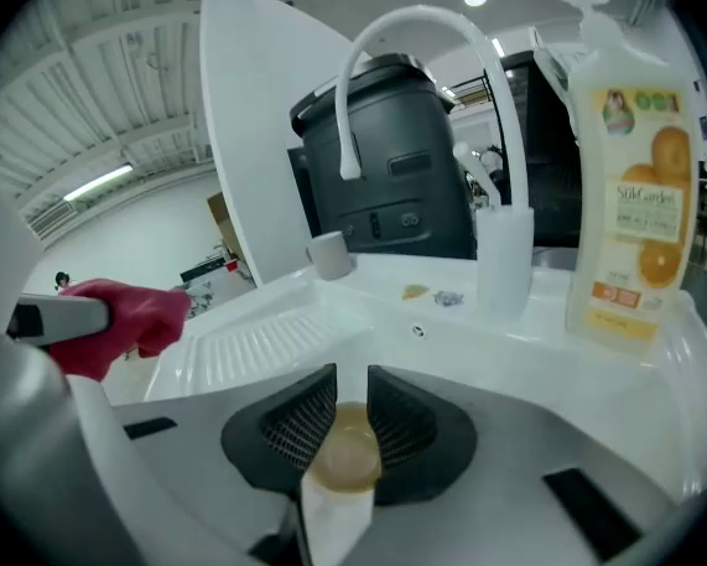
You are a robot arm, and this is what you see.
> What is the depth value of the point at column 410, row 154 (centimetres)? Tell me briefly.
Roughly 46.2 cm from the viewpoint.
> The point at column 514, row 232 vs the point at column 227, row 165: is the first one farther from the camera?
No.
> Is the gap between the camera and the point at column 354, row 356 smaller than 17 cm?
No.
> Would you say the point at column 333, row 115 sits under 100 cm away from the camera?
Yes.
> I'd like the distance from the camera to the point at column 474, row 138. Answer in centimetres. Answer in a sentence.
It's roughly 294.2 cm from the lens.
